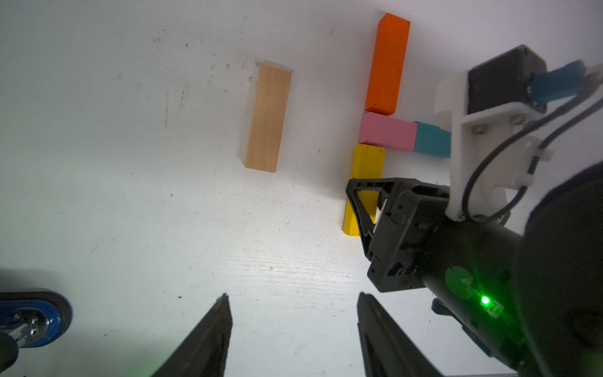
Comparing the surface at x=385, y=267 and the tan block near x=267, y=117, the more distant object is the tan block near x=267, y=117.
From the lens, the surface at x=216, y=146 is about 19 centimetres away.
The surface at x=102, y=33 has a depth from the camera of 17 centimetres.
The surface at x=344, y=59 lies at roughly 21 centimetres from the camera.
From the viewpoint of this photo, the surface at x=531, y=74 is 10 centimetres away.
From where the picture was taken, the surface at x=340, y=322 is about 24 centimetres away.
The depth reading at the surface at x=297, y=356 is 23 centimetres.
